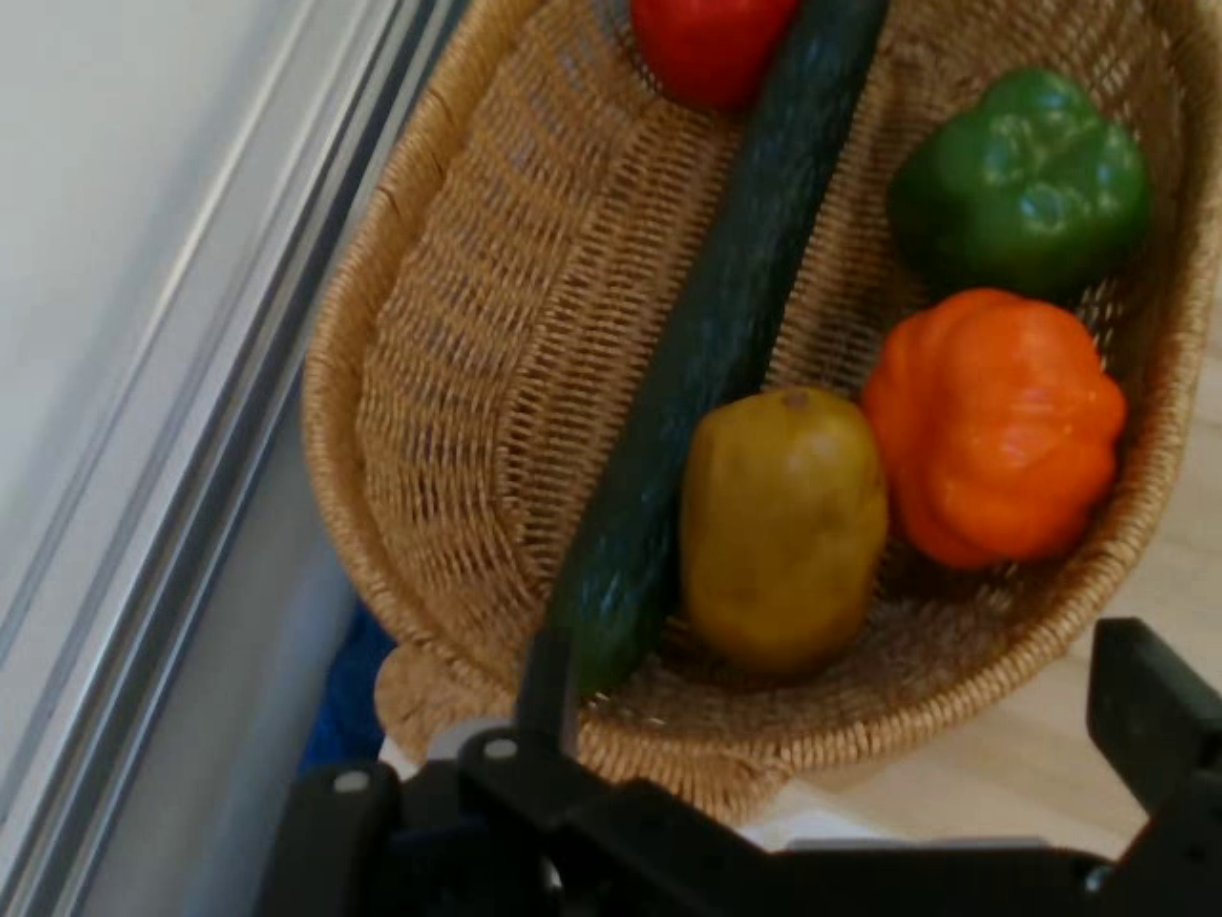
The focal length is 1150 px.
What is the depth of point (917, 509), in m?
0.340
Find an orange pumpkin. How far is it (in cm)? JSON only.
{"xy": [997, 423], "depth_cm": 32.1}
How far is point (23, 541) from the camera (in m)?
0.475
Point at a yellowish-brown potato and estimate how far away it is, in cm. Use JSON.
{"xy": [783, 526], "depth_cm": 31.9}
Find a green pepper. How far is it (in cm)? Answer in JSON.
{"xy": [1024, 182], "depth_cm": 34.8}
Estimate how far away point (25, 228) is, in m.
0.487
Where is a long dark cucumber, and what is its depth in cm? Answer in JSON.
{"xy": [736, 306], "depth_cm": 38.3}
